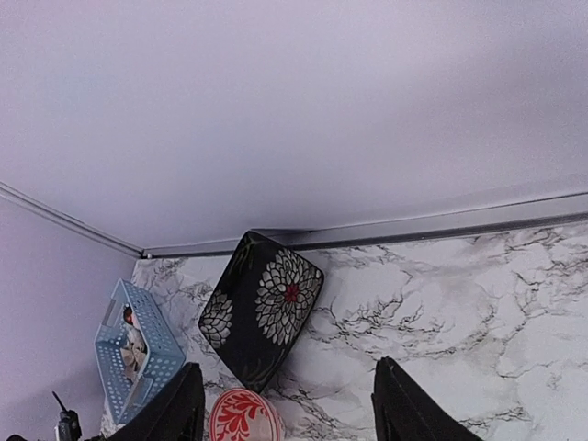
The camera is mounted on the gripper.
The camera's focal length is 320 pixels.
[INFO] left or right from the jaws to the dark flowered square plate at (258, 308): Left
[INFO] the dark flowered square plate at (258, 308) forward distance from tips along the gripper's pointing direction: 288 mm
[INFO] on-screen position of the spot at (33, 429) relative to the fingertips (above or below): Below
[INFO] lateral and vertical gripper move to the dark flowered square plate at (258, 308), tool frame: Left 40 mm and down 229 mm
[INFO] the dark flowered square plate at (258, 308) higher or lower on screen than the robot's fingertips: Higher
